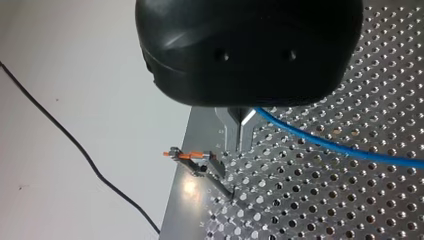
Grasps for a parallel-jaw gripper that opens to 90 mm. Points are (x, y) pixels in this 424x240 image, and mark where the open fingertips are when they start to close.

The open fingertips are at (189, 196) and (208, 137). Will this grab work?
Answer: Yes

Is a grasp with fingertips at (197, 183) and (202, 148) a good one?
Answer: Yes

